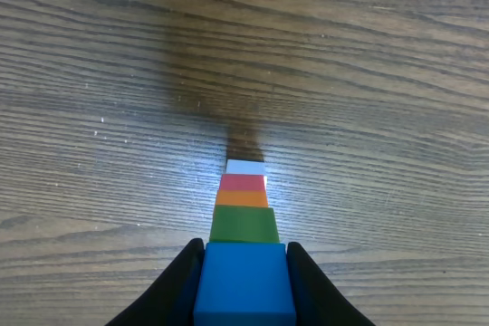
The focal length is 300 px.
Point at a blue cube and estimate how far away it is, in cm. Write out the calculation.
Position in the image: (245, 295)
Edges: (199, 284), (289, 284)
Apparent size = 289 - 199 = 90 px
True size ≈ 2.3 cm
Depth = focal length * true size / apparent size = 300 * 2.3 / 90 = 7.7 cm
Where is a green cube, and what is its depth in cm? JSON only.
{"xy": [254, 226], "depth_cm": 10.2}
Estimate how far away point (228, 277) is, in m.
0.08
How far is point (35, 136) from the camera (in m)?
0.20
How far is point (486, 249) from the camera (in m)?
0.23
